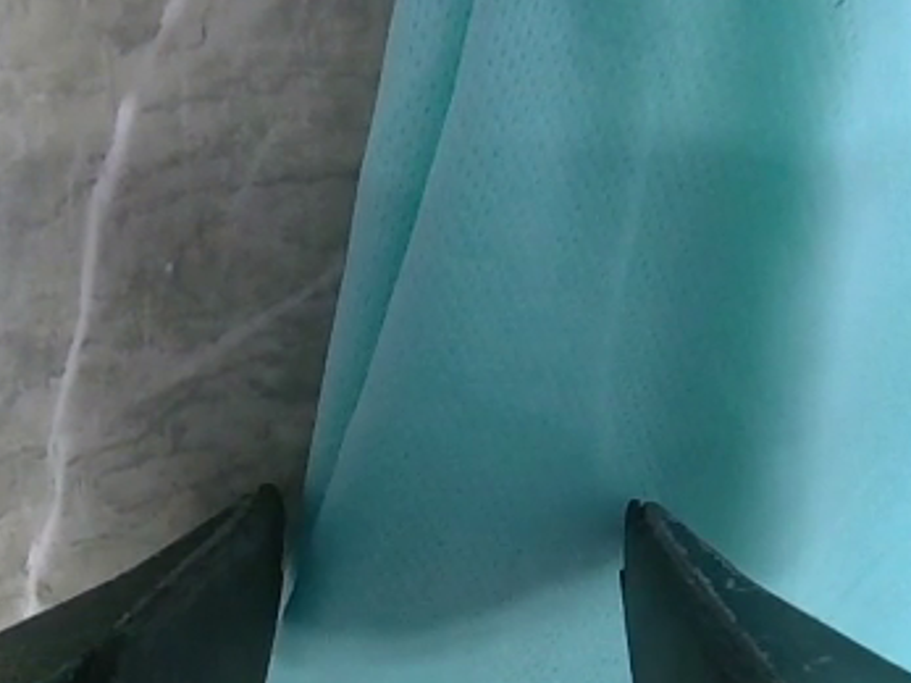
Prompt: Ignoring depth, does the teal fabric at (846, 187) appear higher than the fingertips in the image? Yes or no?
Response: Yes

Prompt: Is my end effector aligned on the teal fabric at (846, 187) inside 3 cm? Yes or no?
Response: No

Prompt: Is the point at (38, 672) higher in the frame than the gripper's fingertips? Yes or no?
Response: No

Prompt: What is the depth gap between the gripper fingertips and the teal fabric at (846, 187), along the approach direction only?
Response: ~3.1 cm

